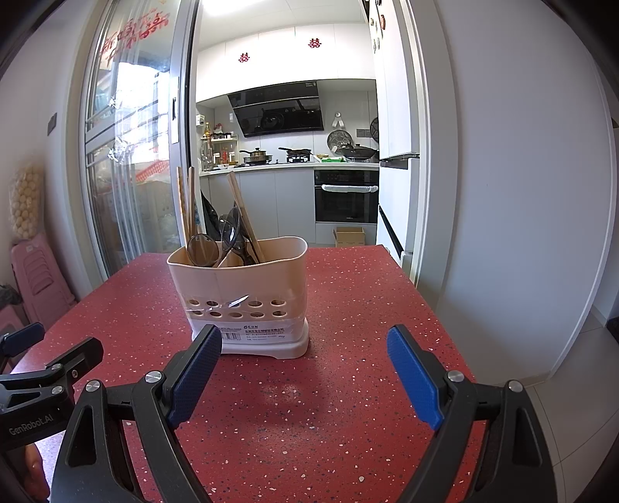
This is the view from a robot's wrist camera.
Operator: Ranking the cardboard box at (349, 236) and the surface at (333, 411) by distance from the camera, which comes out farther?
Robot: the cardboard box at (349, 236)
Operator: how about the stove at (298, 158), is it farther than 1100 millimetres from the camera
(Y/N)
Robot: Y
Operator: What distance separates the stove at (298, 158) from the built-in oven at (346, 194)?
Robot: Close to 593 millimetres.
